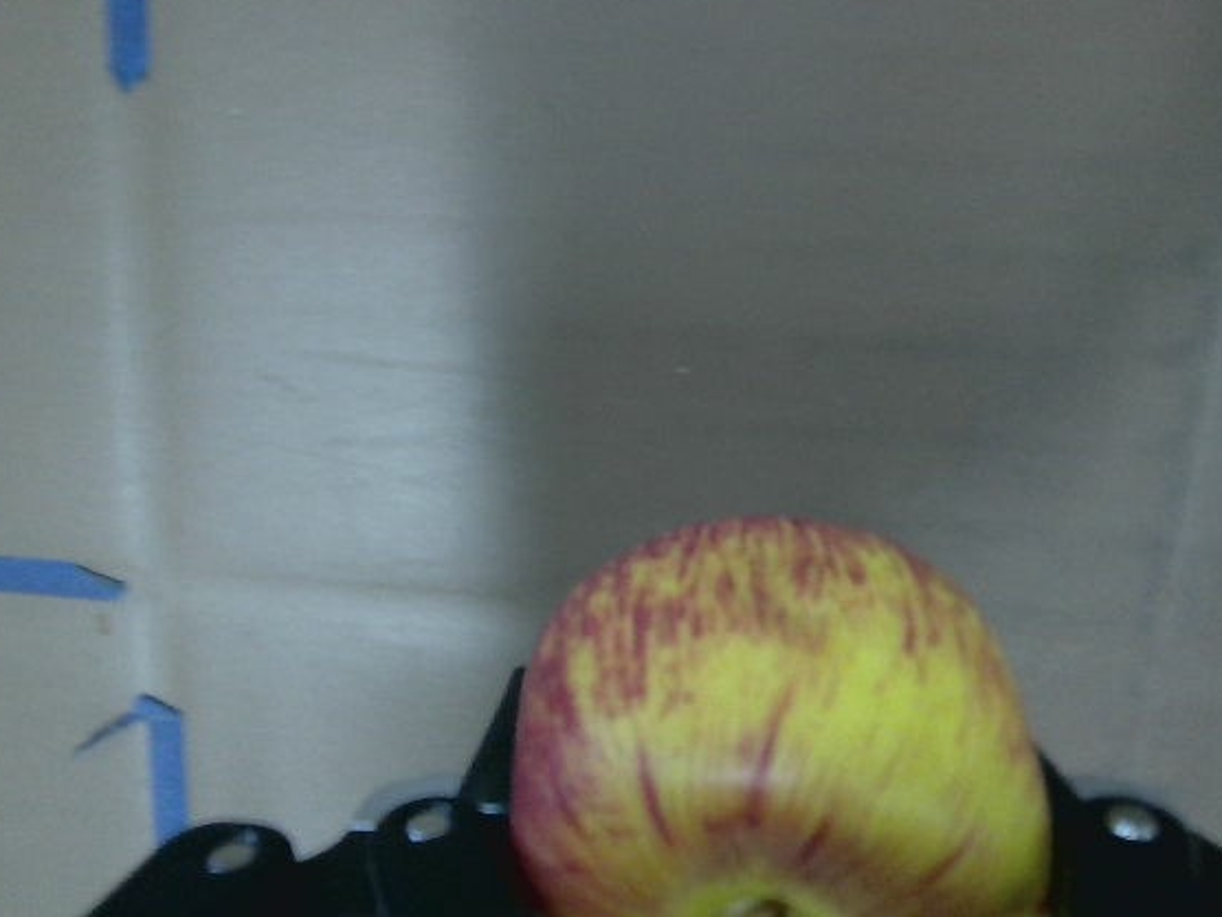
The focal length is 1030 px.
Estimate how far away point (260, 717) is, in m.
0.278
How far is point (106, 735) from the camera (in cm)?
28.5
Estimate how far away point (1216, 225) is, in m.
0.222
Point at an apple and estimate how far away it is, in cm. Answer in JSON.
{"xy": [772, 724], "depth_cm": 10.6}
